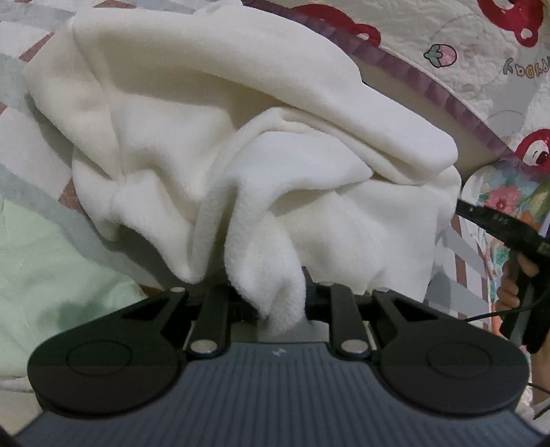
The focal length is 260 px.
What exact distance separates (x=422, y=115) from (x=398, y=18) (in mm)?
249

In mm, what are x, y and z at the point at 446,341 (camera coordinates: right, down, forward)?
(48, 35, 55)

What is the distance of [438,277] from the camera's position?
1.245 feet

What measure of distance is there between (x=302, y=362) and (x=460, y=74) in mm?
645

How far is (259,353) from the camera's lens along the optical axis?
0.194 feet

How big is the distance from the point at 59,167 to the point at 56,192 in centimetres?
2.2

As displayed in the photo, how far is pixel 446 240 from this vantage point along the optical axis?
0.445 meters

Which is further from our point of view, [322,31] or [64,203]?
[322,31]

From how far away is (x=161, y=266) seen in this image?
17.5 centimetres

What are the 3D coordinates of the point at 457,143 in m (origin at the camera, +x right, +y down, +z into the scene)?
(0.486, -0.193, 0.551)

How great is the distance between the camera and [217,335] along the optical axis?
0.217ft

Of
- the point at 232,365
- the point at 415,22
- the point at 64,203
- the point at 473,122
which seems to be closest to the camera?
the point at 232,365

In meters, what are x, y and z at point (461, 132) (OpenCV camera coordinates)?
(0.479, -0.214, 0.517)

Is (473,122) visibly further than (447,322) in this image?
Yes

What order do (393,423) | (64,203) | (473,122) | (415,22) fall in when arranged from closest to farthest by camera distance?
(393,423)
(64,203)
(415,22)
(473,122)

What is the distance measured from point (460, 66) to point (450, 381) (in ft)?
2.076

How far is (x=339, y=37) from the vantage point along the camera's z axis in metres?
0.433

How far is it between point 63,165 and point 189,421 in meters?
0.214

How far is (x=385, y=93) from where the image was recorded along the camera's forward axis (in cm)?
51.4

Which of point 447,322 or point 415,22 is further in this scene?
point 415,22

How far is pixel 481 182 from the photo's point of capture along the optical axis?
0.599m

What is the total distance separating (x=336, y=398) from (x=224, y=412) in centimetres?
2.3

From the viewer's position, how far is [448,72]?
416mm
